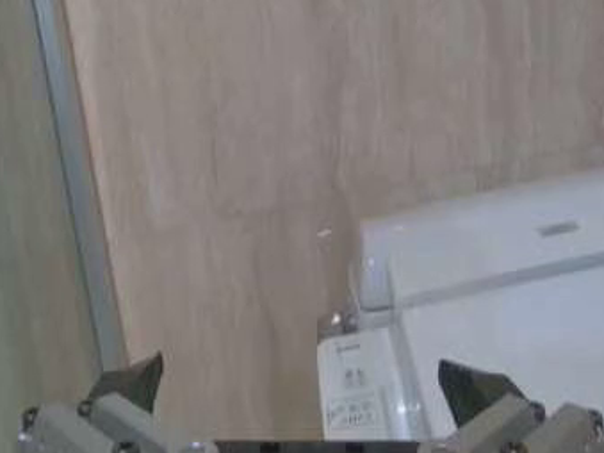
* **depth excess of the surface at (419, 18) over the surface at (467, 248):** 172 mm
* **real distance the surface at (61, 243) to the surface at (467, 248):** 576 mm
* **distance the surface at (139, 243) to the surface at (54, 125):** 182 mm
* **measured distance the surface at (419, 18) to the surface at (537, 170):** 257 mm
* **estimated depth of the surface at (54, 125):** 833 mm
